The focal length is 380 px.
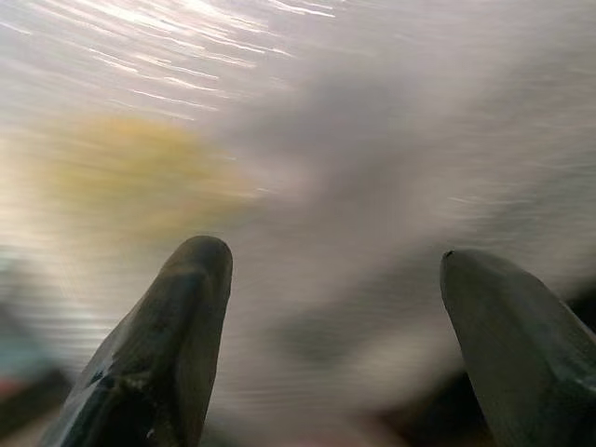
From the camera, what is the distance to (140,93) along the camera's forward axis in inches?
5.61

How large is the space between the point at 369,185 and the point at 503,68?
72 millimetres

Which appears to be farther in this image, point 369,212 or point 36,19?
point 369,212

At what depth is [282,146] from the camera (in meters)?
0.163

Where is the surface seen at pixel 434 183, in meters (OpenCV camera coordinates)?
(0.063, -0.018, 0.183)

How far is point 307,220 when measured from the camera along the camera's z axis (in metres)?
0.184

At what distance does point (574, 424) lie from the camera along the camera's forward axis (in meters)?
0.055

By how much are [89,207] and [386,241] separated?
13.8 centimetres

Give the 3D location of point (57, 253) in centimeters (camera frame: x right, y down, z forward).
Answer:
(-11.2, 1.5, 17.5)

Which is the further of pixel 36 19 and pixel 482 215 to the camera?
pixel 482 215

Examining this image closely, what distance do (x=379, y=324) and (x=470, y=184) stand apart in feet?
0.322

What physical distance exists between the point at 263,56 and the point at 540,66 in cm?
11.4

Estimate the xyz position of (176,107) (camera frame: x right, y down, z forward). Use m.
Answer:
(-0.048, -0.044, 0.147)

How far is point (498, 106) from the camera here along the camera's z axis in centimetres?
16.5

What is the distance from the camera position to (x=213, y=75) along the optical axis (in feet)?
0.473

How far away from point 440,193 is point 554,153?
0.056 metres

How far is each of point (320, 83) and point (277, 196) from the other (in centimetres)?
5.3

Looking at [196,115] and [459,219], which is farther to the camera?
[459,219]

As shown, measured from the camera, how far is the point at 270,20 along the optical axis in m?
0.138

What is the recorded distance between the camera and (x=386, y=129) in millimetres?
165

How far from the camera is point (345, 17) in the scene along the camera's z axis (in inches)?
5.51
